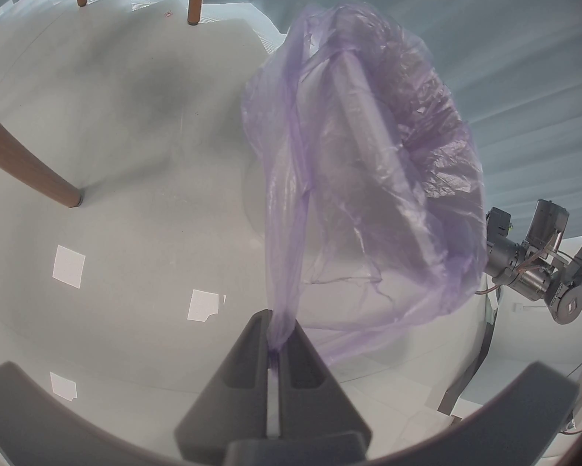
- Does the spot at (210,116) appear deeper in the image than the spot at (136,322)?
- yep
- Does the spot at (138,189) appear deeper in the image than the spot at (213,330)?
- nope
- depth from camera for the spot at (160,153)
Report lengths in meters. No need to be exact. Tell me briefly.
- Estimated at 0.22 metres.
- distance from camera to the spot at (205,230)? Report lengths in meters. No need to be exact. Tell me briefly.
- Estimated at 0.25 metres.
